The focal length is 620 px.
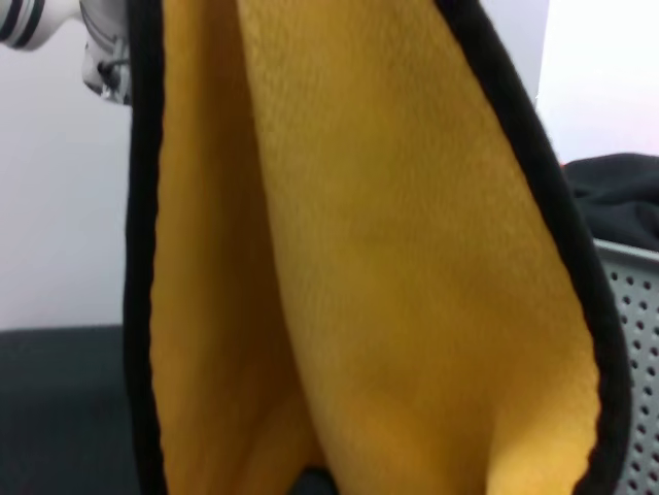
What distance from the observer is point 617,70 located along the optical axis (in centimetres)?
61.6

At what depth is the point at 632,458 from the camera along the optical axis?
328 millimetres

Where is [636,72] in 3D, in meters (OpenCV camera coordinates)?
(0.284, -0.167, 0.595)

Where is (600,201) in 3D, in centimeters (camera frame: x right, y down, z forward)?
(15.5, -2.8, 36.8)

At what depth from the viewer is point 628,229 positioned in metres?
0.33

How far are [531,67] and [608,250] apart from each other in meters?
0.43

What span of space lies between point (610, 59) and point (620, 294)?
0.38 meters

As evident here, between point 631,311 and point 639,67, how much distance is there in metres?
0.36

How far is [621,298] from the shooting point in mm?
329

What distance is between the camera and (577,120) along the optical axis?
0.67 meters

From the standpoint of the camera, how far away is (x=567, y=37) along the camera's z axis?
67.1 cm

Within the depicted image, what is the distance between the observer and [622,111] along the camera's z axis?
61.3 cm

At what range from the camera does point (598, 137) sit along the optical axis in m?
0.64

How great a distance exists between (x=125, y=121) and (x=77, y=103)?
0.04 meters

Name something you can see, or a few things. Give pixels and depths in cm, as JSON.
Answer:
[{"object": "box wall", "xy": [633, 279], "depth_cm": 32.2}]
